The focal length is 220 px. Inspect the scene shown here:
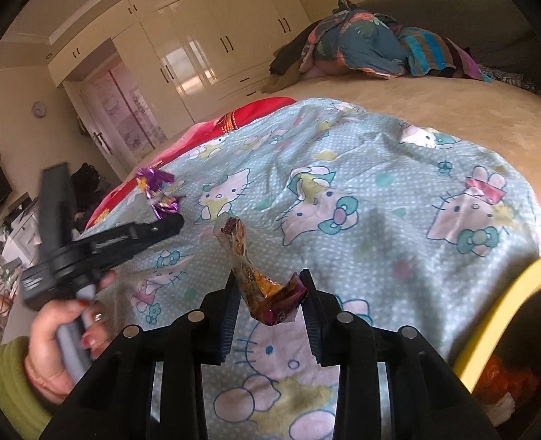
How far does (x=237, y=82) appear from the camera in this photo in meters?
2.299

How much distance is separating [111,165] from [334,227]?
9.553 feet

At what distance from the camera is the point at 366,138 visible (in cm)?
28.8

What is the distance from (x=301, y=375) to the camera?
11.6cm

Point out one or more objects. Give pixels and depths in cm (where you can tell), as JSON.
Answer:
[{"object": "purple wrapper", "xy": [158, 193], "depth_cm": 20.7}, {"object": "blue cartoon-cat bedspread", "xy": [379, 202]}]

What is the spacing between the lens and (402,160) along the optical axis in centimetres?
22.3

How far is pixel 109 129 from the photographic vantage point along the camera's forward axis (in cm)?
246.8

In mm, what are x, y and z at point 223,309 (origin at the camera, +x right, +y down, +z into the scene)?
(-19, 36, 82)

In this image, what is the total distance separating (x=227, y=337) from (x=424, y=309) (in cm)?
12.0

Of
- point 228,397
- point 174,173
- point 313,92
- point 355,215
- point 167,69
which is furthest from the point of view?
point 167,69

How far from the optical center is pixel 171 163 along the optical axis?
1.777ft

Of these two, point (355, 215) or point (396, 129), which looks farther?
point (396, 129)

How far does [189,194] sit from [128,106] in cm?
347.6

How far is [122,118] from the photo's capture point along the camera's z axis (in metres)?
2.608

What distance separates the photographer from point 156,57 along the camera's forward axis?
1.788m

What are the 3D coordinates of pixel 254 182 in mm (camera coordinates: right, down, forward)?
(-24, -57, 331)

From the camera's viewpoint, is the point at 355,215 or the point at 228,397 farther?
the point at 355,215
